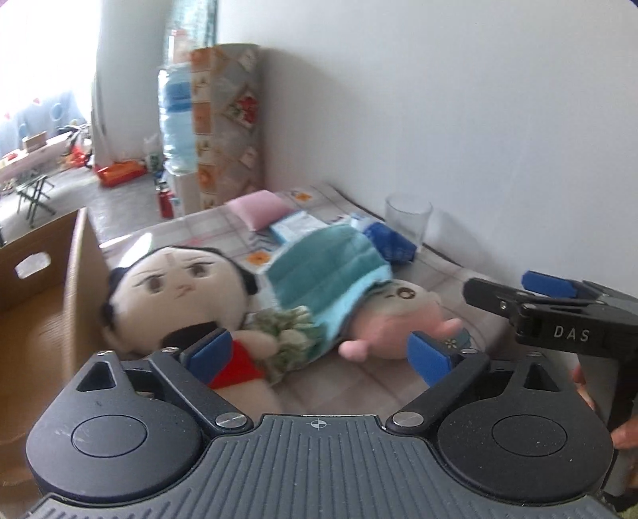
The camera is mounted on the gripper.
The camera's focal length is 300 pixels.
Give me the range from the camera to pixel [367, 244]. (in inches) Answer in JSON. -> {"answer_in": 13.2}
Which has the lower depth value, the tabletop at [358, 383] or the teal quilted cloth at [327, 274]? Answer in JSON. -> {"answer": "tabletop"}
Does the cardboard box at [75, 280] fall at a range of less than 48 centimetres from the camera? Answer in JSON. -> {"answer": true}
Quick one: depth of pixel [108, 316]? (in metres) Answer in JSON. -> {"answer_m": 0.221}
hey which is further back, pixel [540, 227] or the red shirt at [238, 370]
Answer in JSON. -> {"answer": "pixel [540, 227]"}
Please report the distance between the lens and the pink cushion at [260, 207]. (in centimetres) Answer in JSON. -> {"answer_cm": 51.5}
